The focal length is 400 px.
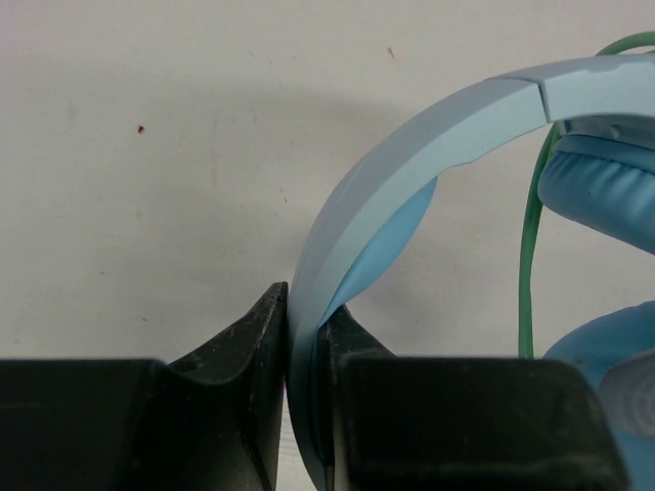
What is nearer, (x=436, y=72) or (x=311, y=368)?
(x=311, y=368)

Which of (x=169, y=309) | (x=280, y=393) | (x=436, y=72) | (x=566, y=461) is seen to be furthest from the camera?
(x=436, y=72)

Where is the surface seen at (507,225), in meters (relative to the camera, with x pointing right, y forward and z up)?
(0.170, 0.362, 0.022)

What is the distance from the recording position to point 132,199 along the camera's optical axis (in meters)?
0.312

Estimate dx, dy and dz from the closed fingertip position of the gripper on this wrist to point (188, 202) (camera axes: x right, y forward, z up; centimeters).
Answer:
(-9.9, 16.9, 5.4)

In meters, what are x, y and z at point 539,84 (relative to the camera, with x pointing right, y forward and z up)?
(0.048, 0.086, 0.036)

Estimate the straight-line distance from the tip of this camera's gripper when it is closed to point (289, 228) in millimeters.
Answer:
184

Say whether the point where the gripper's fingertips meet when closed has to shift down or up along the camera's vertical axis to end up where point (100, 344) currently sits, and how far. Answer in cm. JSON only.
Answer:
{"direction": "down", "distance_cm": 5.4}

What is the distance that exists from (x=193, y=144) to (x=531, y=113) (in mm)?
285

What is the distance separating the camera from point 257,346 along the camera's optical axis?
8.7 cm

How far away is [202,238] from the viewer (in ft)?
1.040

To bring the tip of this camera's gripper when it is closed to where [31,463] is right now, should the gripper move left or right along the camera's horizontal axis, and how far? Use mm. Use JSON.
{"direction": "left", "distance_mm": 16}

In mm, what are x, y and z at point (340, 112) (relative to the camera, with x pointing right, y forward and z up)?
(18, 347, 119)

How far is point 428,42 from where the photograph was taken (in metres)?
0.369

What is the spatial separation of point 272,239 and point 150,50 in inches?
7.28

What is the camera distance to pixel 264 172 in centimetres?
33.1

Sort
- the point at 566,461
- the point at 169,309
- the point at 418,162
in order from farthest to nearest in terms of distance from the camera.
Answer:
the point at 169,309 > the point at 418,162 > the point at 566,461

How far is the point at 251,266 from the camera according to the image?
32.1 cm

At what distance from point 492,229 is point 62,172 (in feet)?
1.178

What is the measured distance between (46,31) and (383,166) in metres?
0.353

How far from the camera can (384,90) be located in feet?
1.168

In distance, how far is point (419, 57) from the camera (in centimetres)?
36.5

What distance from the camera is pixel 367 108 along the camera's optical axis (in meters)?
0.352

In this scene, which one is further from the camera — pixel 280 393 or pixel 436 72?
pixel 436 72

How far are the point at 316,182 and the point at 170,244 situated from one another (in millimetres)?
128

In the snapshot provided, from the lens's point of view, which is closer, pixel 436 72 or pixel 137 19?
pixel 137 19

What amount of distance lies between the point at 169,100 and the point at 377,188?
0.289 meters
